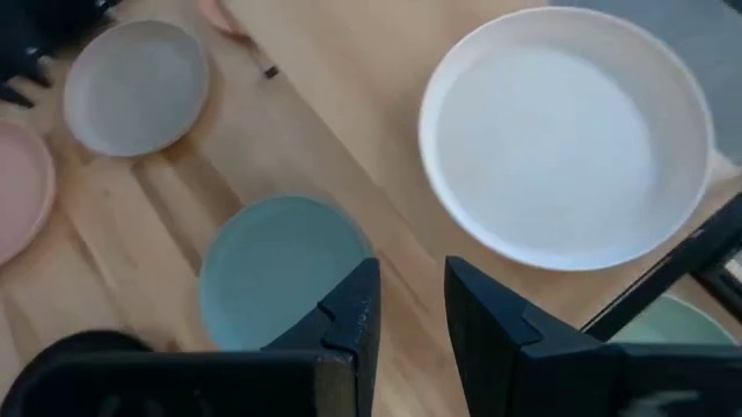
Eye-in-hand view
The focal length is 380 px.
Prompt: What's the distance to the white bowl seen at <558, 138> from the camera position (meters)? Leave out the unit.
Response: 0.262

